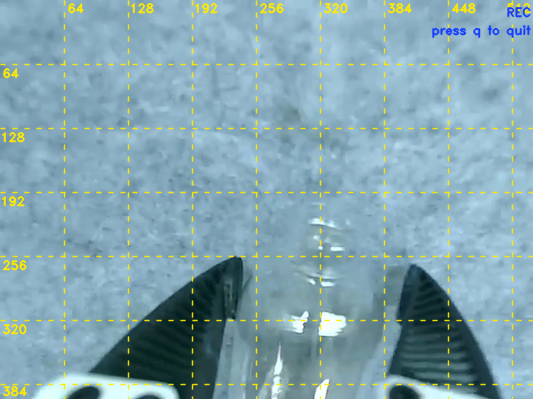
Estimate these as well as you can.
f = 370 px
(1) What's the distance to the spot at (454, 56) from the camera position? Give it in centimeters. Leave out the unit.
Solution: 9.8
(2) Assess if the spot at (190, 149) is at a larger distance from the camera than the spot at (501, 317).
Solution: no
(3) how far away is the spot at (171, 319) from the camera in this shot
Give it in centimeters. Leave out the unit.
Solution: 9.4
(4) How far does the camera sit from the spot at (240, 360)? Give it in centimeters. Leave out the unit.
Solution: 13.0
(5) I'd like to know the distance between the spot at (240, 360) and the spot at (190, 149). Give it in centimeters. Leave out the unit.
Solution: 7.5
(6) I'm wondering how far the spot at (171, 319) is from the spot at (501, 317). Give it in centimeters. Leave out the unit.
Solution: 11.0
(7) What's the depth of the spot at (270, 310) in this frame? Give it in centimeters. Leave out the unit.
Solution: 12.3
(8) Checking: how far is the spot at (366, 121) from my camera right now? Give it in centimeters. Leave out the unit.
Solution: 10.5
